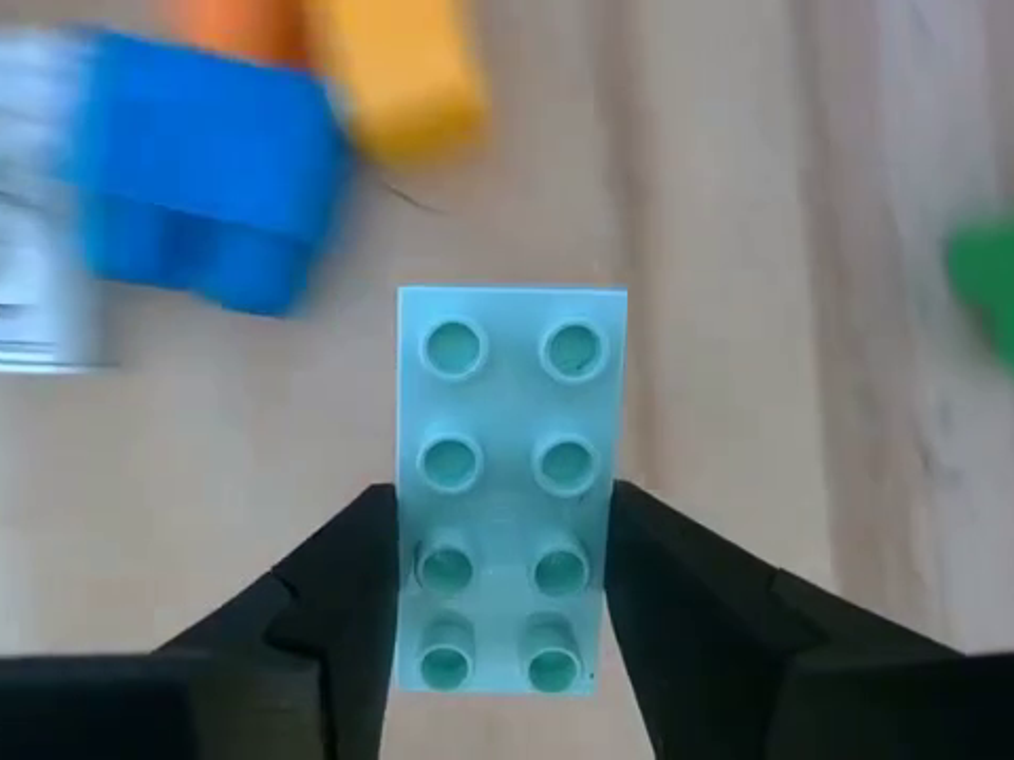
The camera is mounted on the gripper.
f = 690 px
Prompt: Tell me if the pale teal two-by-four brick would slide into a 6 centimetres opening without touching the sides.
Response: Yes

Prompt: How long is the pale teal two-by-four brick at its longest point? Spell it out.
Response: Six centimetres

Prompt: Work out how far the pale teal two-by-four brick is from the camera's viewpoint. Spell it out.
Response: Nine centimetres

